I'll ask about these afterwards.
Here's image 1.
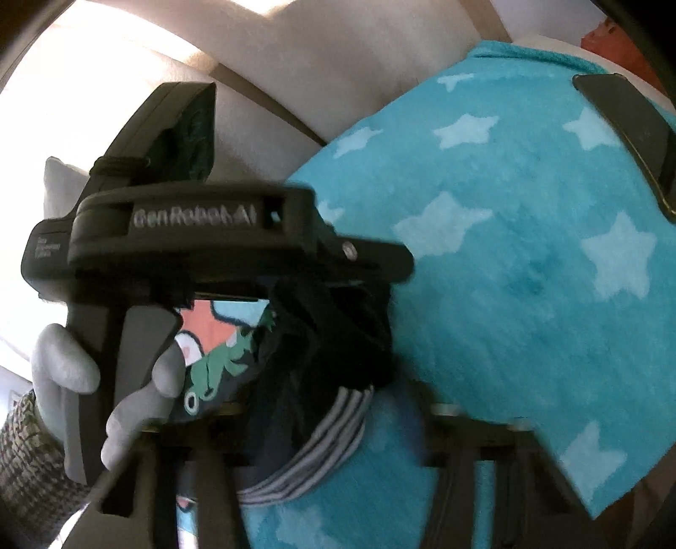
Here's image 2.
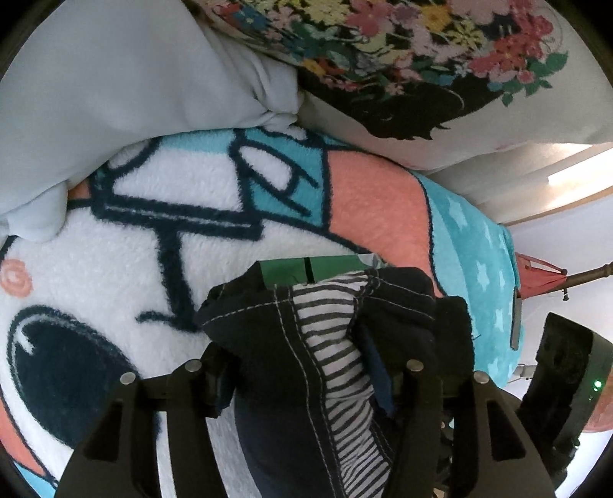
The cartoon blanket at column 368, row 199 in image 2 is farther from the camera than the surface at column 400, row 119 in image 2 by 7.0 centimeters.
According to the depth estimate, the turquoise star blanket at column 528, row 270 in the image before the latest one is 11.3 centimeters from the camera.
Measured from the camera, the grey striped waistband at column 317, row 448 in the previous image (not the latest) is 12.6 centimeters away.
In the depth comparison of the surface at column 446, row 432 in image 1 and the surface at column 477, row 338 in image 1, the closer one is the surface at column 446, row 432 in image 1.
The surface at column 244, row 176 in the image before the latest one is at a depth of 34.8 centimeters.
